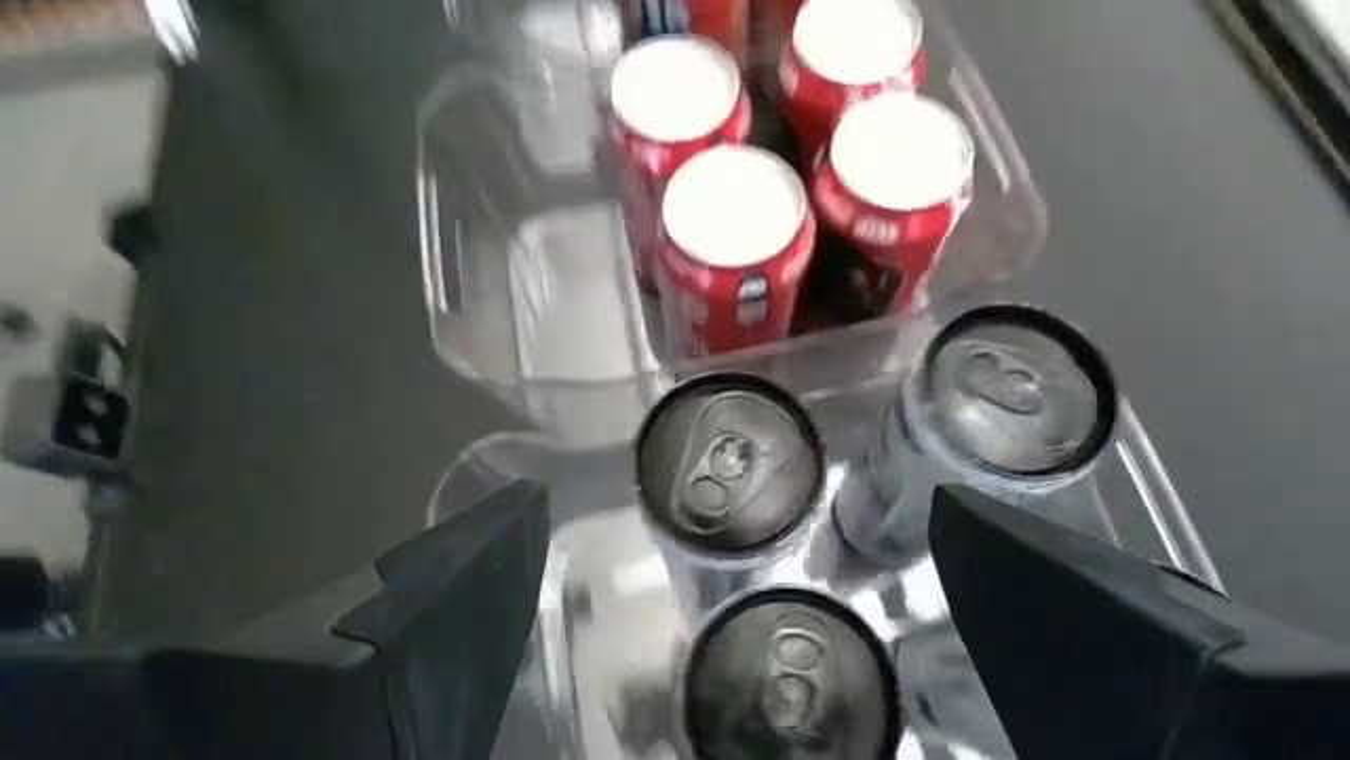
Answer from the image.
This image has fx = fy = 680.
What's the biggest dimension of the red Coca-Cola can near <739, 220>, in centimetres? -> 8.2 centimetres.
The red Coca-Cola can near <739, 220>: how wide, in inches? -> 2.3 inches.
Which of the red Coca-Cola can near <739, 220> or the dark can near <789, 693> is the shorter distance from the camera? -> The dark can.
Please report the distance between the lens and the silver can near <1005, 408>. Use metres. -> 0.188 metres.
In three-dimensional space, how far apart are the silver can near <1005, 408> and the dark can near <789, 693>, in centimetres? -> 9.6 centimetres.
